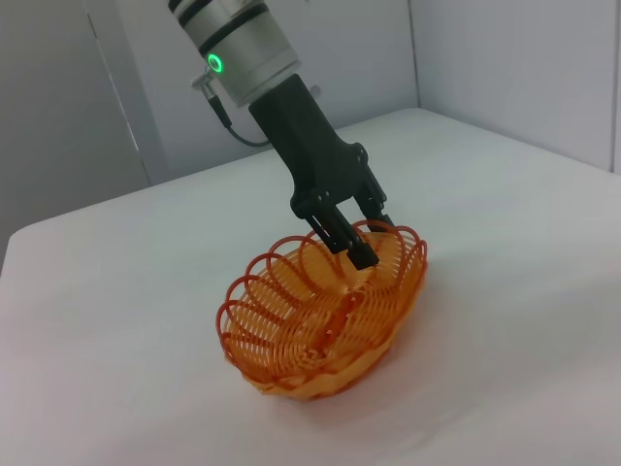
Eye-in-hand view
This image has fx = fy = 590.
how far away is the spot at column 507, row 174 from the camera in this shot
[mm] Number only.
616
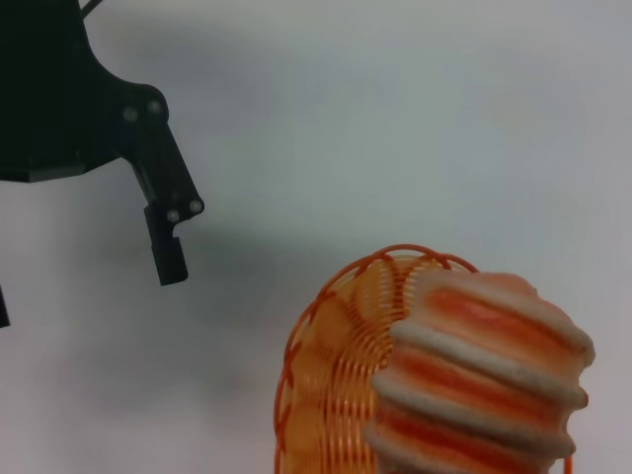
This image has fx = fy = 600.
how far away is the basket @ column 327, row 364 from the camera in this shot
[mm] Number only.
316
